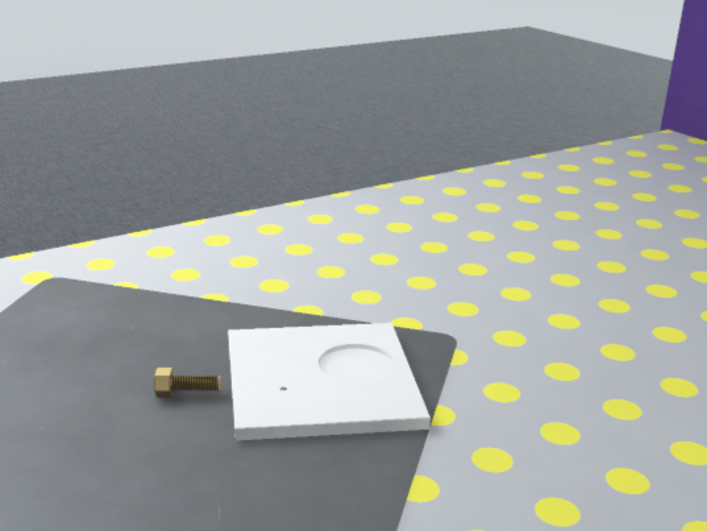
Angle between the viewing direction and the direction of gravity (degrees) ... 66°
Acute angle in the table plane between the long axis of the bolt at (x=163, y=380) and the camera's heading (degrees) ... 87°
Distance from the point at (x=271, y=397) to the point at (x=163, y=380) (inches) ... 2.6 in
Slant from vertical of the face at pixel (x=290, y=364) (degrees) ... 90°
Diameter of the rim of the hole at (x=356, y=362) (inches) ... 1.9 in
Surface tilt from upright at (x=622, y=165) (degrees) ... 90°
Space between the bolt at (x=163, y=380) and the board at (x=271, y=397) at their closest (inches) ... 0.3 in
